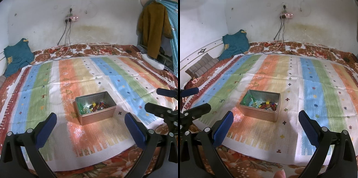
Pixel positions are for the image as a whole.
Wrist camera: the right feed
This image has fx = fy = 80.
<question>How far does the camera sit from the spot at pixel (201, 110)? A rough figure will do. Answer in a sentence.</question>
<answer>Its depth is about 10 centimetres.</answer>
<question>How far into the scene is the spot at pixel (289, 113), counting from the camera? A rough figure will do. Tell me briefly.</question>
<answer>Estimated at 31 centimetres.</answer>
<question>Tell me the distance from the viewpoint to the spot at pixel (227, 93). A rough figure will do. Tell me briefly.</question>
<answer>About 43 centimetres from the camera.</answer>
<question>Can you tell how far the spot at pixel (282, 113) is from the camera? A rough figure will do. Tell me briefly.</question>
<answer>Maybe 32 centimetres.</answer>
